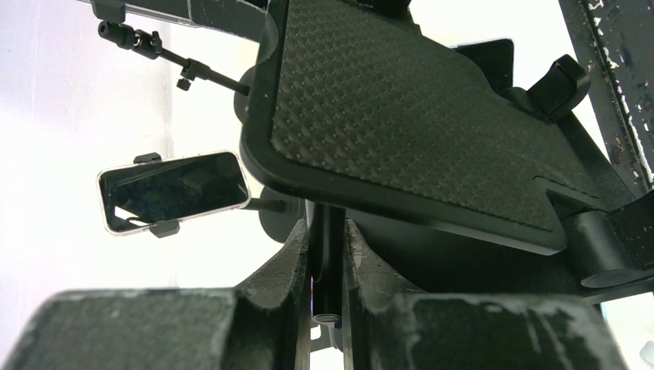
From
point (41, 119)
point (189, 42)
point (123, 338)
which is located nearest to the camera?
point (123, 338)

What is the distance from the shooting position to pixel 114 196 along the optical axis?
1.112ft

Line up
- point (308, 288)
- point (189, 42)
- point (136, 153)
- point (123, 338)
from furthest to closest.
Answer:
point (189, 42)
point (136, 153)
point (308, 288)
point (123, 338)

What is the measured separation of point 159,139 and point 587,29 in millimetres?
739

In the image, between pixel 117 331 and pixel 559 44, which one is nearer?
pixel 117 331

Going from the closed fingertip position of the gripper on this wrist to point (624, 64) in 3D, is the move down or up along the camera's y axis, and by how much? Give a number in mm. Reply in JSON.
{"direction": "up", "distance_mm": 133}

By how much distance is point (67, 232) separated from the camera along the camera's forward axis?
540 mm

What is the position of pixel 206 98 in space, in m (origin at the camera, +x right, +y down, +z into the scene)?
(-0.255, -0.178, 0.673)

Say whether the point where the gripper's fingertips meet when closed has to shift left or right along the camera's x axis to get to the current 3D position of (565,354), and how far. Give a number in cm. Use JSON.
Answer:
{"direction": "right", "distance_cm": 2.3}

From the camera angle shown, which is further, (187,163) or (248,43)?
(248,43)

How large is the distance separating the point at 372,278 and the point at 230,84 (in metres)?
0.50

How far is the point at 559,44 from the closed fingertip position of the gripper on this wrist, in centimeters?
34.8

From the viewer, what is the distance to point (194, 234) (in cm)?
64.8

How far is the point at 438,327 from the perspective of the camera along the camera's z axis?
0.03 m

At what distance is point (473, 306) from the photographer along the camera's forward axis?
0.03 metres

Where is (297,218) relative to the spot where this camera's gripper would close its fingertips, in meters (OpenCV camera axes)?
(-0.050, 0.029, 0.344)

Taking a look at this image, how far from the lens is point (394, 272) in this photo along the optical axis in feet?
0.29

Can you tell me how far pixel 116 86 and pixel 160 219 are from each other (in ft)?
1.53

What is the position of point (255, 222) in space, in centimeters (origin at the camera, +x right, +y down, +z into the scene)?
(-12.9, 6.1, 56.0)

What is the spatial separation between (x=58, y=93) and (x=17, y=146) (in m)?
0.12

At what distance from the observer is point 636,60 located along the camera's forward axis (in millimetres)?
306

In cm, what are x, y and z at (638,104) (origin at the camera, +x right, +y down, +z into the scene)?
(28.0, -7.5, 30.2)

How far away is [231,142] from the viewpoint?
61.6 centimetres

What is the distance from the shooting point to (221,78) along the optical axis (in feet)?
1.64

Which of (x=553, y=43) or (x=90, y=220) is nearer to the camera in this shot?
(x=553, y=43)

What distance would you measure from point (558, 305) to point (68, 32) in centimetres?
82.4

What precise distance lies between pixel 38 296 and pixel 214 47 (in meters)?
0.52
